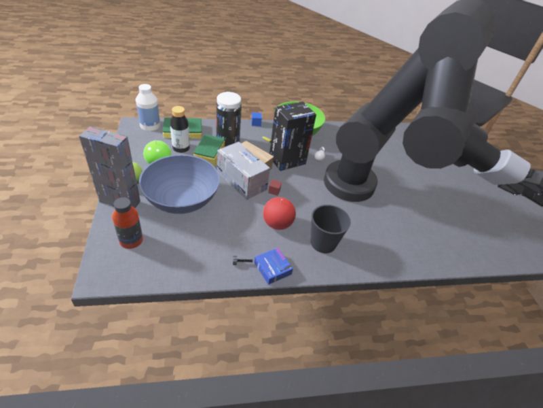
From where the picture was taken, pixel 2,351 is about one hundred twenty-one centimetres away.
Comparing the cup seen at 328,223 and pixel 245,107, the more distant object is pixel 245,107.
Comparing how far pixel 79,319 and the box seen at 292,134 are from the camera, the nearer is the box seen at 292,134.
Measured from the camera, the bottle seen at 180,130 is ninety-seven centimetres away.
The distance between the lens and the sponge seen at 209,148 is ninety-eight centimetres.
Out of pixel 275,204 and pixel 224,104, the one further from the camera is pixel 224,104.
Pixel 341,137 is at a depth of eighty-six centimetres.
